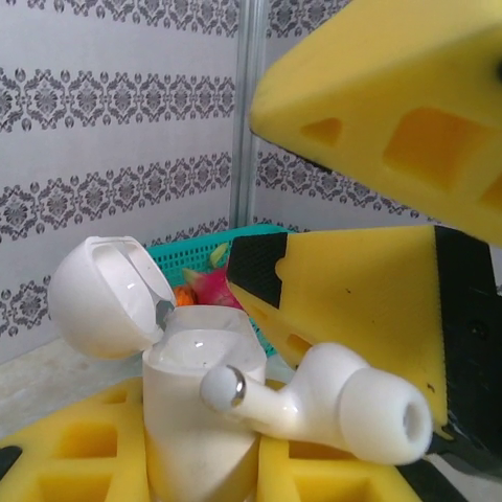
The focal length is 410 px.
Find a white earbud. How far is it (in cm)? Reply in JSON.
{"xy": [322, 402], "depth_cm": 5.8}
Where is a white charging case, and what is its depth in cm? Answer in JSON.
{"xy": [187, 419], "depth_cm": 6.3}
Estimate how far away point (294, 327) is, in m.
0.103
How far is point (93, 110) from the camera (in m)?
0.563
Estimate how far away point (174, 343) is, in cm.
7.3
